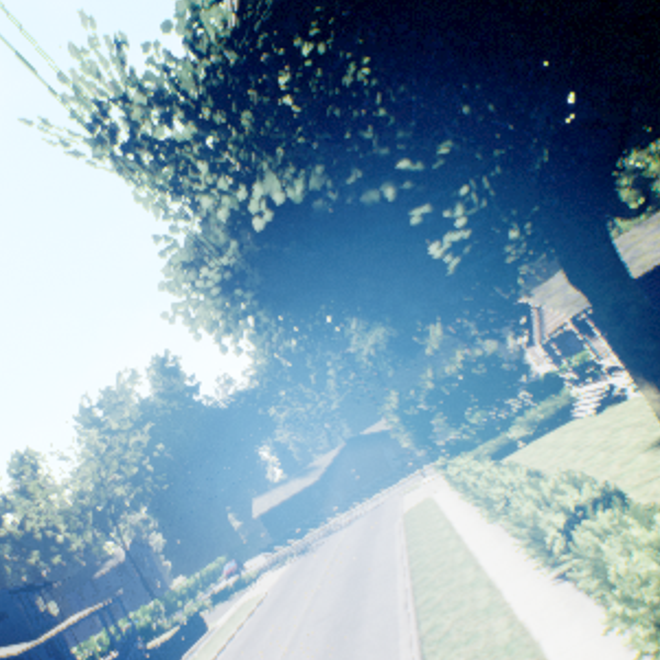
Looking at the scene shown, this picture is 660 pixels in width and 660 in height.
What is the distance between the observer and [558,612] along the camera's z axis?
1213 centimetres

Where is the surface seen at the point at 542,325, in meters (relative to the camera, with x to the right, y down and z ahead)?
(10.78, 0.13, 40.76)

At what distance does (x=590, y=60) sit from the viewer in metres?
13.5

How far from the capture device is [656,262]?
33881mm

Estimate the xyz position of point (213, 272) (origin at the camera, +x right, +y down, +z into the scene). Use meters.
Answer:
(-3.33, -1.49, 19.36)

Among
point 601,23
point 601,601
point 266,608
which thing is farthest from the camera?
point 266,608

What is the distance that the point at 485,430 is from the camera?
176ft

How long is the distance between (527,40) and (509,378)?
42646 mm

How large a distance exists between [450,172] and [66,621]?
3253 cm

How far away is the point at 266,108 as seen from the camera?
507 inches

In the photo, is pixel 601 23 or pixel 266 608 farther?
pixel 266 608

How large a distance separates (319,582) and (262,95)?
2376 centimetres

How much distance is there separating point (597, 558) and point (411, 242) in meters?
8.83

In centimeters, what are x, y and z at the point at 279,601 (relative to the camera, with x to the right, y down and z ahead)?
(-257, 1342, 3321)

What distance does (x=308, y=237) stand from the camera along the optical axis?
19126 mm

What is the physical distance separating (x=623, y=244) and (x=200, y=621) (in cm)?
2899

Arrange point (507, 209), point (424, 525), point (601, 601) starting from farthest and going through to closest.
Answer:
point (424, 525) > point (507, 209) > point (601, 601)

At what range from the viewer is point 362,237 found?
1869 cm

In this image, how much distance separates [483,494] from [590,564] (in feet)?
37.5

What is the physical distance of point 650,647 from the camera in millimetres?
8531

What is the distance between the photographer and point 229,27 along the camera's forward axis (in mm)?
14207

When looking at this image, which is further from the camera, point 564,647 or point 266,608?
point 266,608
